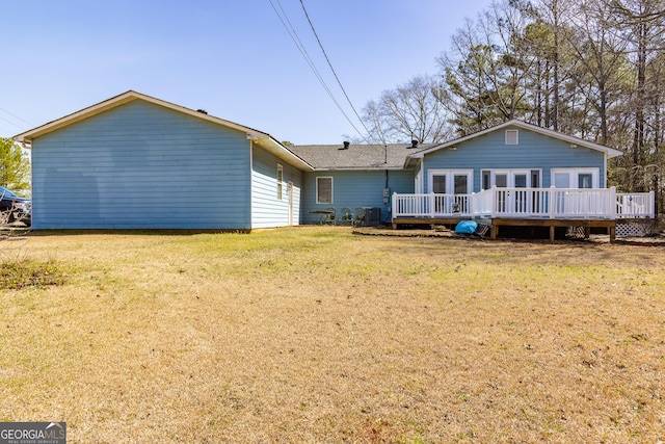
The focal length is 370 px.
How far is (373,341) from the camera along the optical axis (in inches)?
106

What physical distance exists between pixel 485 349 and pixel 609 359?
74 centimetres

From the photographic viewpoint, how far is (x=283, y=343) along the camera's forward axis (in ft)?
8.77

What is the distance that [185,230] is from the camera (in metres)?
11.6

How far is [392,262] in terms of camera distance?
5.91m

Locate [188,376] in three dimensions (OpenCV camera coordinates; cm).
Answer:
(-84, 90, 217)

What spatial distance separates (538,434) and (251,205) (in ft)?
34.0

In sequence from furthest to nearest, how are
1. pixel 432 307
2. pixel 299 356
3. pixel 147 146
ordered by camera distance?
pixel 147 146 → pixel 432 307 → pixel 299 356

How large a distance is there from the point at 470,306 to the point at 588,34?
782 inches

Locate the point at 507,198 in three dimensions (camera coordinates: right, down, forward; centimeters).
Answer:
(480, -65, 1023)

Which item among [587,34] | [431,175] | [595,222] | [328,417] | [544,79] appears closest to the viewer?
[328,417]

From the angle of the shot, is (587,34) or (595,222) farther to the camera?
(587,34)

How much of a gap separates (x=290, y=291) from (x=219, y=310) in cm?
88

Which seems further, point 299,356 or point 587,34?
point 587,34

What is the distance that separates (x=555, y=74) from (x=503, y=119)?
13.9ft

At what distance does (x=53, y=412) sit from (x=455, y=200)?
43.0ft

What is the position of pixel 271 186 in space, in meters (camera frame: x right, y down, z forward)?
(-2.17, -1.26, 13.32)

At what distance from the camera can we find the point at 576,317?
10.4 ft

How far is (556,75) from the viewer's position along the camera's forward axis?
21.4 m

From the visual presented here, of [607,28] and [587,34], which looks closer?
[607,28]

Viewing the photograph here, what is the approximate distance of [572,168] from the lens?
527 inches

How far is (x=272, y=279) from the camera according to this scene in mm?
4660

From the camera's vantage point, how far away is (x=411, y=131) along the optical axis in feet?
104
